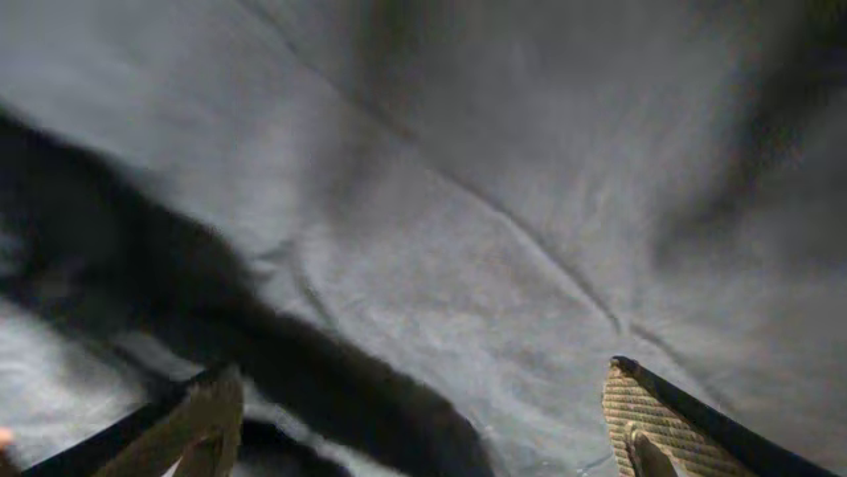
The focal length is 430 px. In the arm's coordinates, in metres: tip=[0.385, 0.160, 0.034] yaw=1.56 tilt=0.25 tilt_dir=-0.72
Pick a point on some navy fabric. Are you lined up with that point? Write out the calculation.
Navy fabric: pixel (502, 199)
Going straight down, the gripper lands at: (444, 263)
Offset right in the image ≈ 0.015 m
Offset up in the image ≈ 0.024 m
Image right, in the arm's axes = (cos(yaw), sin(yaw)) = (cos(1.56), sin(1.56)) = (0.011, 1.000)
Image up, in the arm's axes = (-sin(yaw), cos(yaw)) = (-1.000, 0.011)
Move = offset right × image right + offset up × image up = 0.015 × (0.011, 1.000) + 0.024 × (-1.000, 0.011) = (-0.024, 0.015) m
Target = tip + move = (0.385, 0.160) + (-0.024, 0.015) = (0.361, 0.175) m
Length of the move = √((-0.024)² + 0.015²) = 0.028 m
Lined up (within 0.02 m)? 0.028 ≥ 0.02, so no
